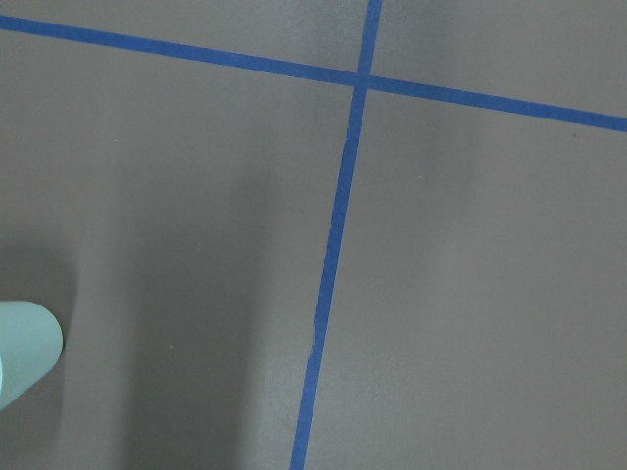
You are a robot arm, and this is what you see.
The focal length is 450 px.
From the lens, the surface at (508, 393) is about 33.4 centimeters away.
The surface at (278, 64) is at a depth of 33.1 centimeters.
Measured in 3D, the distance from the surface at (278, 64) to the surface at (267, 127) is 4.7 centimeters.
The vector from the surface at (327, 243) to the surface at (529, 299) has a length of 15.5 centimeters.
